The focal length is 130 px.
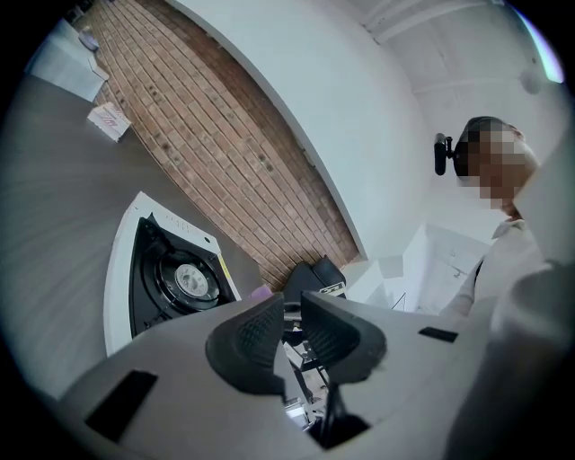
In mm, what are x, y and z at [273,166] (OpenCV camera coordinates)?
(-91, -343, 738)

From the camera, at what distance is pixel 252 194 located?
743mm

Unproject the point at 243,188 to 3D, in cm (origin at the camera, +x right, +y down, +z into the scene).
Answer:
(-25.6, -21.1, 71.4)

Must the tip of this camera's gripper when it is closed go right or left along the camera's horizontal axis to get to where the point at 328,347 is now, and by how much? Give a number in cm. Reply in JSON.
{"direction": "right", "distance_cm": 1.9}

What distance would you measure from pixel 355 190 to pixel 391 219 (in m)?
0.557

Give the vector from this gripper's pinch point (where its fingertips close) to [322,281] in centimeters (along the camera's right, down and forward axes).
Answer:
(24.3, 36.2, 84.9)

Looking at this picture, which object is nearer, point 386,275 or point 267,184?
point 267,184

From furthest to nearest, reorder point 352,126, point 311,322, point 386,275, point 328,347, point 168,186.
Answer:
point 386,275, point 352,126, point 168,186, point 311,322, point 328,347

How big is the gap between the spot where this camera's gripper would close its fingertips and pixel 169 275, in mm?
206

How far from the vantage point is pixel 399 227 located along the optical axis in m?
1.116

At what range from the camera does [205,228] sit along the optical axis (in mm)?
579

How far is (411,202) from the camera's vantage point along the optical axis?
111.8 cm

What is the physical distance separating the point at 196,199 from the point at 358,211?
100.4 cm

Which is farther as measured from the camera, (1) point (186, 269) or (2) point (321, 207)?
(2) point (321, 207)

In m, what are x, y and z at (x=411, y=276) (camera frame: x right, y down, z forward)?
(1.710, 0.699, 1.449)

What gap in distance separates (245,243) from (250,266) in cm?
15.1

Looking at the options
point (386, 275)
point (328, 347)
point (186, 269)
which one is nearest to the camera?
point (328, 347)

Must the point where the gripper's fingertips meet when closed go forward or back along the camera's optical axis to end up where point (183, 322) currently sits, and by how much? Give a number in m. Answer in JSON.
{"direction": "back", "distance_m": 0.059}

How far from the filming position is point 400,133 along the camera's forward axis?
833mm

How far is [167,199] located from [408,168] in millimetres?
1750

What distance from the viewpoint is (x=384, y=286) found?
1.311m

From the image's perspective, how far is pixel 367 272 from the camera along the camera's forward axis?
3.473 ft

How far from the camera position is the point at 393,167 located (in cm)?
89.2

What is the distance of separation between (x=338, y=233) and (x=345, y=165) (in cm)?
53.0

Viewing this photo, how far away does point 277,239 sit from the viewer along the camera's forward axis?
0.880 metres

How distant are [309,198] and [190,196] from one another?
0.705 metres

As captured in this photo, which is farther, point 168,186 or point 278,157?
point 278,157
